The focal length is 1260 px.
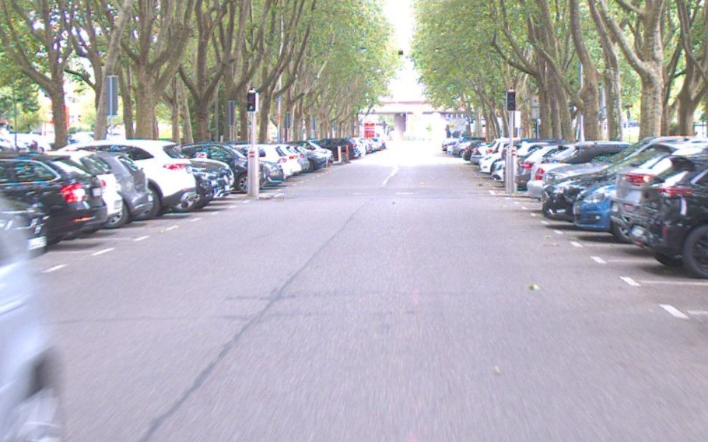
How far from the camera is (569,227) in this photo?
22.1 meters

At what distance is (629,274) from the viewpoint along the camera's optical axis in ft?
46.9

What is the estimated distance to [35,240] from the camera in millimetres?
5726

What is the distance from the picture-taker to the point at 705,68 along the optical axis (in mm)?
69065

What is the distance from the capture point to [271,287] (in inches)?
523

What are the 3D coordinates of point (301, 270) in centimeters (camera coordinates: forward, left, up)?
(1509, 62, -56)

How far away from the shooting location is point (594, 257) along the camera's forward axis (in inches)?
649

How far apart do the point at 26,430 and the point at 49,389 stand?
0.73ft

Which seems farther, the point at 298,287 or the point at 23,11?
the point at 23,11

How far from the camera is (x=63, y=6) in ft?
234

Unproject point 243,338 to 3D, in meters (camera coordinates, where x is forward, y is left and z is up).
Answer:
(9.85, 0.84, -0.85)

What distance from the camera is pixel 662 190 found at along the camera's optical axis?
1470 centimetres

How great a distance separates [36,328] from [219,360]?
379cm

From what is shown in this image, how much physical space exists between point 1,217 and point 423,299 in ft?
22.7

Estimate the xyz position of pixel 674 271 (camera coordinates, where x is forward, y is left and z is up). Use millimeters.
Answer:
(14749, -3808, -575)

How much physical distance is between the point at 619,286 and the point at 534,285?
879mm

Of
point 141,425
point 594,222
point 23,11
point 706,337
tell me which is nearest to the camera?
point 141,425

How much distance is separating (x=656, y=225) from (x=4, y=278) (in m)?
10.6

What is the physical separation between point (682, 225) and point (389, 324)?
5001mm

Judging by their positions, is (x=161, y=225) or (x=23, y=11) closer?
(x=161, y=225)

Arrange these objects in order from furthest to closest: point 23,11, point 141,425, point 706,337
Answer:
point 23,11, point 706,337, point 141,425

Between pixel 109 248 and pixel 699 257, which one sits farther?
pixel 109 248

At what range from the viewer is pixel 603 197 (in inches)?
767
